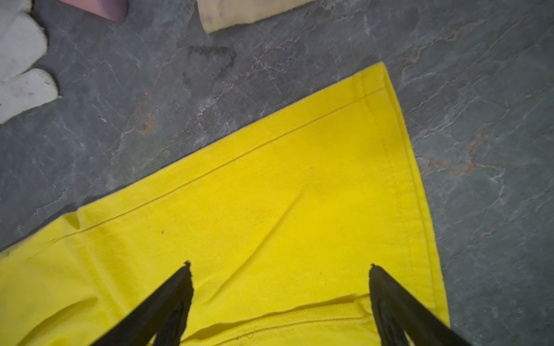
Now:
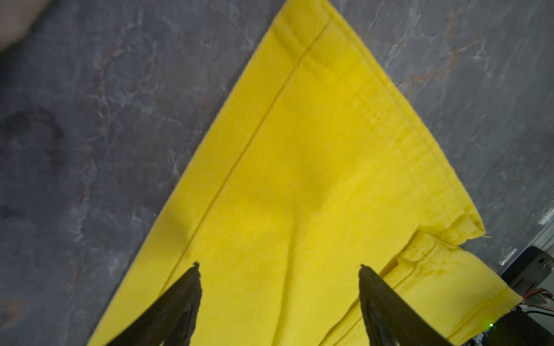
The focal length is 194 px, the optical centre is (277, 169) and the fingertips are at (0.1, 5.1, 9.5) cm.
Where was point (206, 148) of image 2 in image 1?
[283, 113]
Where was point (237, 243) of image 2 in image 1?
[261, 179]
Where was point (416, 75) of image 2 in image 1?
[434, 159]
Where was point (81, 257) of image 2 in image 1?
[192, 124]
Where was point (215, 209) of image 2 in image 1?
[264, 148]
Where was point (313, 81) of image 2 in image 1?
[359, 115]
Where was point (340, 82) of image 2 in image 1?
[375, 125]
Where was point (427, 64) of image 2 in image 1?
[446, 157]
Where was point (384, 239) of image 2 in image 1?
[353, 268]
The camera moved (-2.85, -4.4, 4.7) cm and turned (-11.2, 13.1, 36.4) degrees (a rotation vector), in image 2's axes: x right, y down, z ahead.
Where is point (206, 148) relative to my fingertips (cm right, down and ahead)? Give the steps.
Same point in image 1: (283, 113)
Lens distortion: small
With the camera's turn undone = (283, 113) rotated by (11.2, -13.1, -36.4) degrees = (188, 91)
Disparity in y = 91 − 148 = -57 px
Pixels from centre = 91 − 169 = -78 px
Depth = (focal length × move down − pixels from centre × move ahead) ÷ disparity = (194 × (-4.4) − (-78) × 4.7) ÷ (-57) = (-853.6 − (-366.6)) ÷ (-57) = -487 ÷ (-57) = 8.5 cm
Right of the camera = (x − centre x) × depth ÷ focal length = (206 − 277) × 8.5 ÷ 194 = -3.1 cm
Down from the camera = (y − centre y) × depth ÷ focal length = (148 − 169) × 8.5 ÷ 194 = -0.9 cm
From the fingertips = (right, down, depth) − fingertips = (-3.1, -0.9, 8.5) − (0.1, 5.1, 9.5) = (-3.2, -6.0, -1.0) cm
Between the fingers? no
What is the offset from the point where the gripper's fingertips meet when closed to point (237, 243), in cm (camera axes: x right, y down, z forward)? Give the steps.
Same point in image 1: (261, 179)
Lens distortion: small
With the camera's turn undone = (261, 179) rotated by (11.2, -13.1, -36.4) degrees = (215, 165)
Disparity in y = 165 − 243 = -78 px
Pixels from centre = 165 − 169 = -4 px
Depth = (focal length × move down − pixels from centre × move ahead) ÷ disparity = (194 × (-4.4) − (-4) × 4.7) ÷ (-78) = (-853.6 − (-18.8)) ÷ (-78) = -834.8 ÷ (-78) = 10.7 cm
Right of the camera ≈ -2.2 cm
Down from the camera ≈ 3.8 cm
From the fingertips = (right, down, depth) − fingertips = (-2.2, 3.8, 10.7) − (0.1, 5.1, 9.5) = (-2.3, -1.3, 1.2) cm
Between the fingers? no
